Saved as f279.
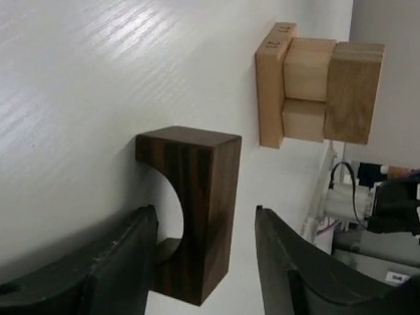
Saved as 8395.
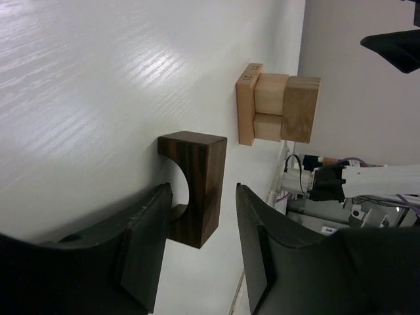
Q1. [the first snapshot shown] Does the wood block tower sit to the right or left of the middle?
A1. right

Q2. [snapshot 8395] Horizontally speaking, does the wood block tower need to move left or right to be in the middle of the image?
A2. left

